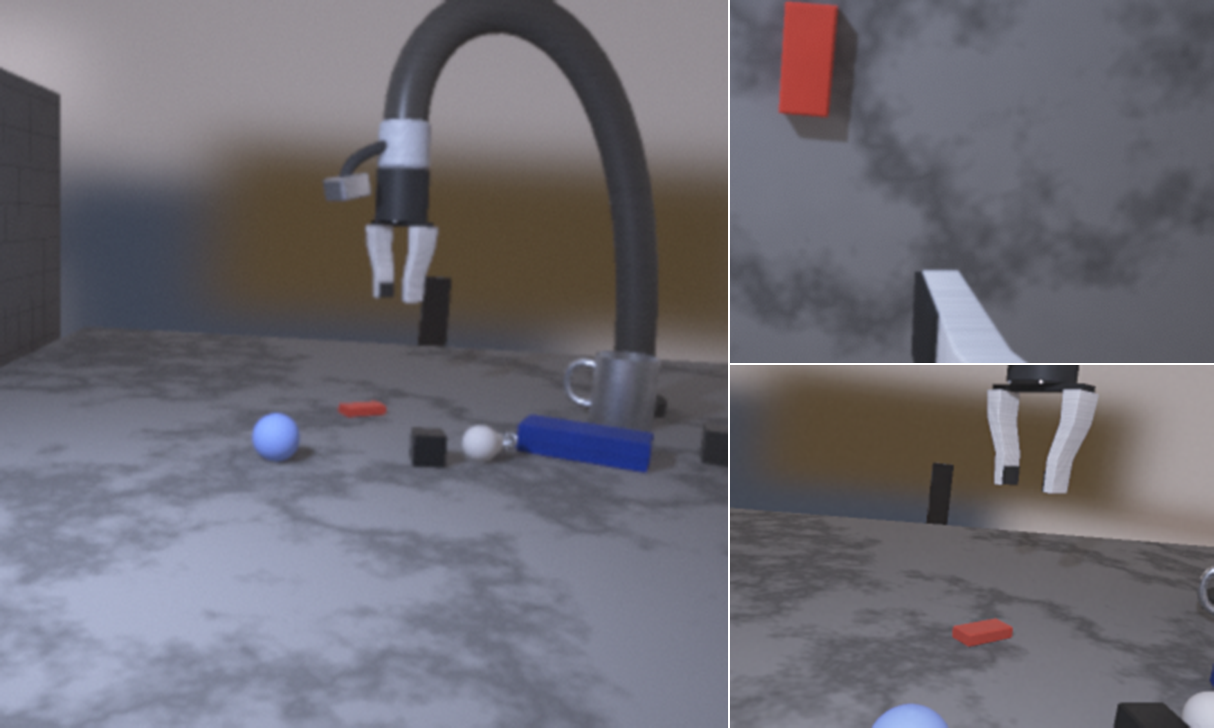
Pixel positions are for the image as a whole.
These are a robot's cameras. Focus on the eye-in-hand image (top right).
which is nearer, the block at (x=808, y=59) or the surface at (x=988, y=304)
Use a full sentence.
Depth-wise, of the block at (x=808, y=59) and the surface at (x=988, y=304), the nearer is the block at (x=808, y=59).

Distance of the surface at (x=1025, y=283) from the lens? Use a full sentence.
The surface at (x=1025, y=283) sits 29.1 cm from the camera.

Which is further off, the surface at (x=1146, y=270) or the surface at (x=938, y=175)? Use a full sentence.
Between the surface at (x=1146, y=270) and the surface at (x=938, y=175), the object deeper in the scene is the surface at (x=1146, y=270).

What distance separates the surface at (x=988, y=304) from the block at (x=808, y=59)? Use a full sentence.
In the real scene, the surface at (x=988, y=304) and the block at (x=808, y=59) are separated by 15.8 cm, point to point.

